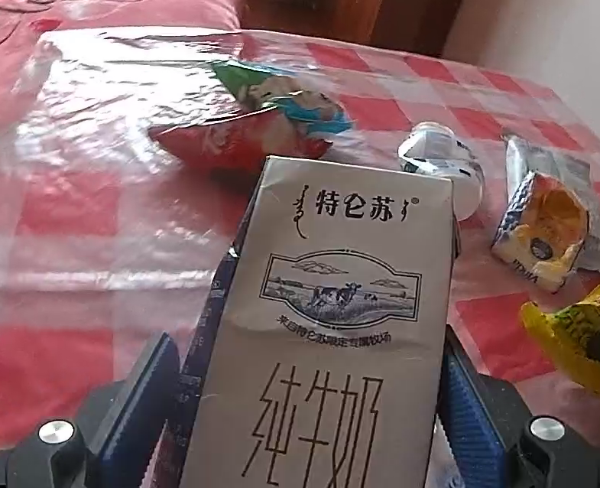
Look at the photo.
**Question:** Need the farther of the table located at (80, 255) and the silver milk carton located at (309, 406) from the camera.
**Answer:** the table

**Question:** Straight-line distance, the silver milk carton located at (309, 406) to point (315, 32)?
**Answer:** 227.9 centimetres

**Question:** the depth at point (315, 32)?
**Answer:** 211.5 centimetres

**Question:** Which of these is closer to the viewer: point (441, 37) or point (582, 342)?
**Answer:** point (582, 342)

